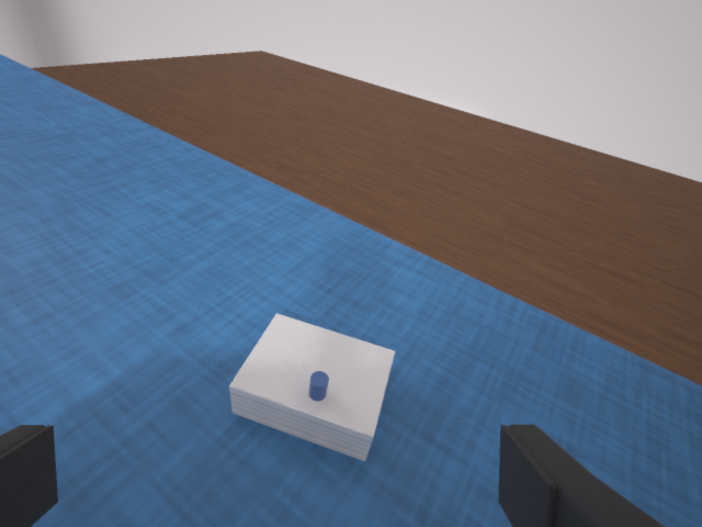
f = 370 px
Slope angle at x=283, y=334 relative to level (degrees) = 0
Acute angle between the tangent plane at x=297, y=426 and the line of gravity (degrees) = 0
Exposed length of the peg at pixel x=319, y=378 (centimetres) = 1
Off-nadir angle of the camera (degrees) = 52
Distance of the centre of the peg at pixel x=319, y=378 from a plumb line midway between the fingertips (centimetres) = 5
